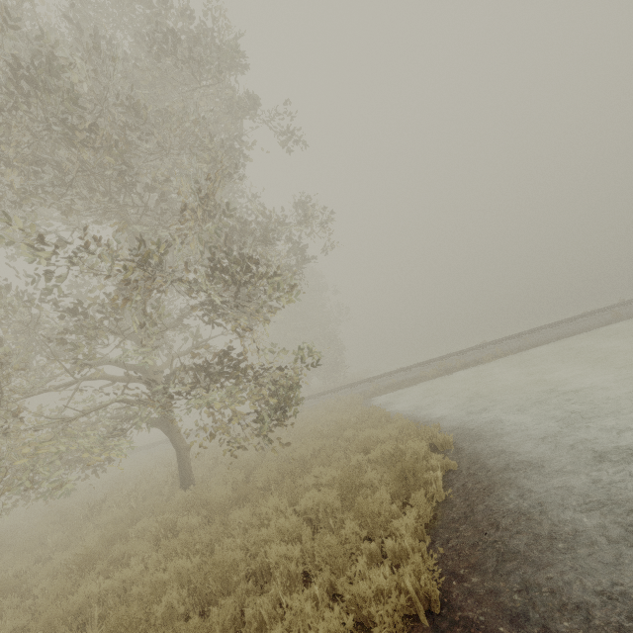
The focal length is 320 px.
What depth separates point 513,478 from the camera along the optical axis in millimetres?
5574

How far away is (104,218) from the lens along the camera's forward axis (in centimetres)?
723

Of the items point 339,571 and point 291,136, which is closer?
point 339,571

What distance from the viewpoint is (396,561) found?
4.23 metres

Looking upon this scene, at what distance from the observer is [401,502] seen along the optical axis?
17.2 ft

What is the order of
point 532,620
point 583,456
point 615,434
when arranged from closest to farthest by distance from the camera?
1. point 532,620
2. point 583,456
3. point 615,434

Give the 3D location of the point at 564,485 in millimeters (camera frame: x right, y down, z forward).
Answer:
(3887, 2645, 4965)

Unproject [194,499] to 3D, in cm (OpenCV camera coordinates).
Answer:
(-286, 430, 742)

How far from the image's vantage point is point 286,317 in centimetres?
3212

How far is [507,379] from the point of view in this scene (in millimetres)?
15000

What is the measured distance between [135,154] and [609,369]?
54.1ft

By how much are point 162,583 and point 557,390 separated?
472 inches

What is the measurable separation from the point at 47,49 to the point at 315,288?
27.0m

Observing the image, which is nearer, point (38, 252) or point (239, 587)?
point (239, 587)

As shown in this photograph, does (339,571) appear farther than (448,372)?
No

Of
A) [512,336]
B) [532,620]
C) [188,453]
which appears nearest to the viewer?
[532,620]

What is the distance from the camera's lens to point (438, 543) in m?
4.40

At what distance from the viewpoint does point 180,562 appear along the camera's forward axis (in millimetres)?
4648

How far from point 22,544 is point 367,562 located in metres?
9.88

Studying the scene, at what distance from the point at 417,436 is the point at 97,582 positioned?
701 centimetres

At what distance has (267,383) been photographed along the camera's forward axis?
8750 mm

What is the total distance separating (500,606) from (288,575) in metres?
2.54
